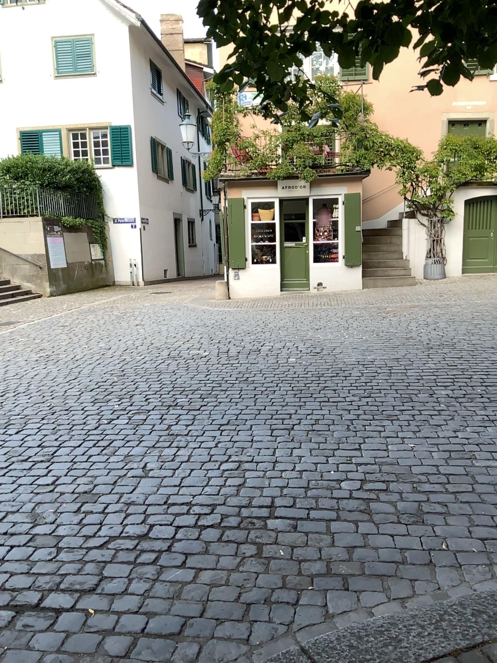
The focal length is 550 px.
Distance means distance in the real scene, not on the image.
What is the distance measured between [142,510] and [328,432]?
1.70 meters

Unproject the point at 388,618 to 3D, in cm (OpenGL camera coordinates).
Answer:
(54, -113, -214)

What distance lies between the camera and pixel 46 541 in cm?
297

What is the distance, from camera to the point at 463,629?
6.73 feet

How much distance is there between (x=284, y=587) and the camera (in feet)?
8.18

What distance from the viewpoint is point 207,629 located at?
7.37 feet

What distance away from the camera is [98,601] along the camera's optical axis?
8.07 ft

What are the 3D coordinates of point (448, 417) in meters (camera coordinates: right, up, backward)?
(1.64, -0.72, -4.53)

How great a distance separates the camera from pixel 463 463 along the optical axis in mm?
3695

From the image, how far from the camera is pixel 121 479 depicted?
3.69 m

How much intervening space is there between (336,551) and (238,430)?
1.85 meters

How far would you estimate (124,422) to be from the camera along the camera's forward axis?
4789 mm

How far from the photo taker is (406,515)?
3.09 meters

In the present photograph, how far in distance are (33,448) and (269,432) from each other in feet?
6.07

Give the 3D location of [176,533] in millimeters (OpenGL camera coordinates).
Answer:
(-399, -1107, -2986)

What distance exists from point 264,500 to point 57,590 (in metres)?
1.27
